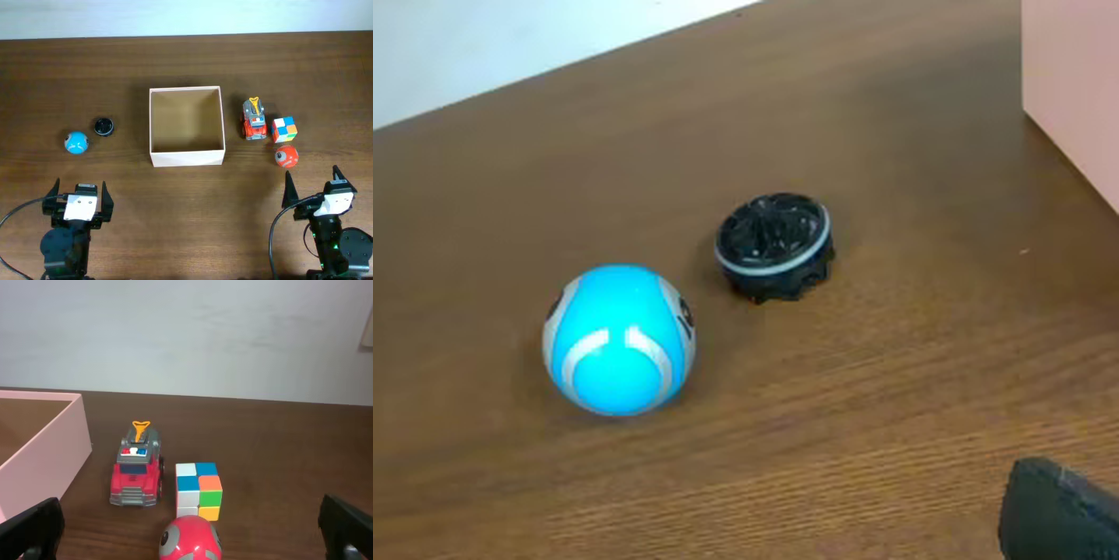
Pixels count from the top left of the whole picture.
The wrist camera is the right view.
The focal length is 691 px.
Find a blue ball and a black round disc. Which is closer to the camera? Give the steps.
Blue ball: pixel (620, 340), depth ~ 25.0 cm
Black round disc: pixel (774, 245), depth ~ 30.4 cm
Depths: 25.0 < 30.4
Closer: blue ball
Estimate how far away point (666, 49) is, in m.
0.553
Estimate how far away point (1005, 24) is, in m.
0.418
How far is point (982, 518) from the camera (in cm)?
21.0
